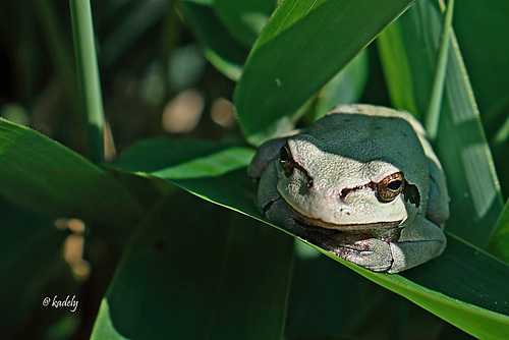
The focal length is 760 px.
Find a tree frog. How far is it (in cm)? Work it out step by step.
Location: (358, 186)
Edges: (257, 154), (446, 217)
Size in the image = √((446 - 257)² + (217 - 154)²) = 199 px
Actual size ≈ 2.6 cm
Depth = focal length × actual size / size in the image = 760 × 2.6 / 199 = 9.9 cm
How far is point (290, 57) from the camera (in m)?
0.099
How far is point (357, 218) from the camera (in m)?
0.094
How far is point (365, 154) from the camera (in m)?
0.097
